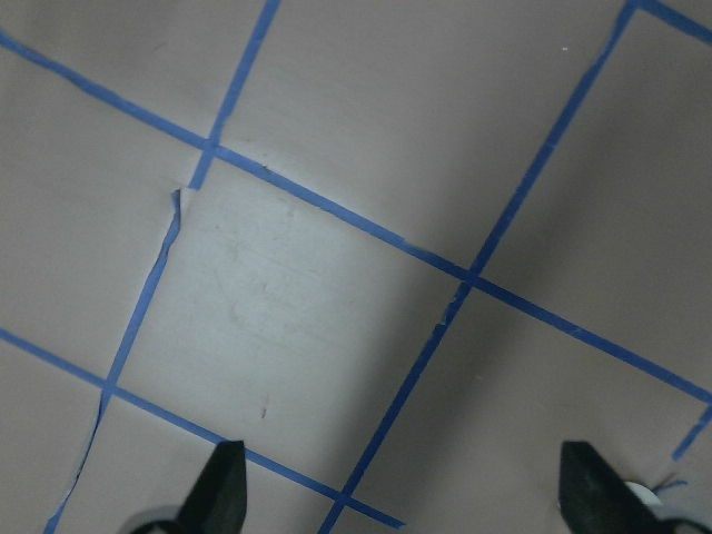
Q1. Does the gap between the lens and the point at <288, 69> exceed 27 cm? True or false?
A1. True.

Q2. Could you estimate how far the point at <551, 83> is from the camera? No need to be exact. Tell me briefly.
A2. Somewhere near 39 cm.

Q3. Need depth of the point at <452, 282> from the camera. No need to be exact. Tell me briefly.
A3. Depth: 43 cm.

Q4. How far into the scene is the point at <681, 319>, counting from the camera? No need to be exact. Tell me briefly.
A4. 43 cm, roughly.

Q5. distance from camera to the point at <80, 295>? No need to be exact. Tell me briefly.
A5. Roughly 45 cm from the viewpoint.

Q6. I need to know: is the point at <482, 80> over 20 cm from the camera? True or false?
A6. True.

